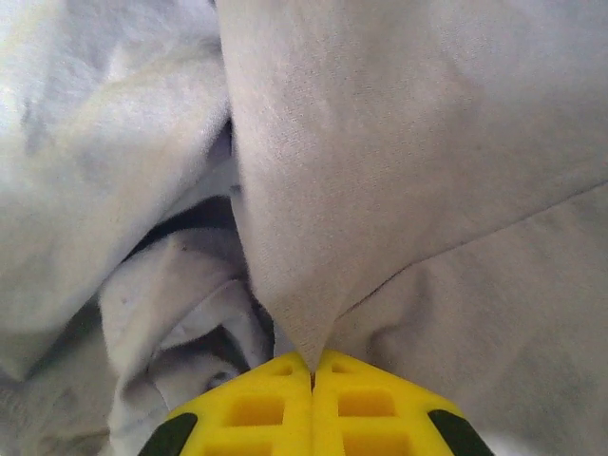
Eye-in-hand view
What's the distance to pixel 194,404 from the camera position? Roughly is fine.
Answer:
The camera is 67 millimeters from pixel 194,404.
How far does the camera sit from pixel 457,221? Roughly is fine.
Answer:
Roughly 125 millimeters.
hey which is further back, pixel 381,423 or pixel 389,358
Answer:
Pixel 389,358 is the farther one.
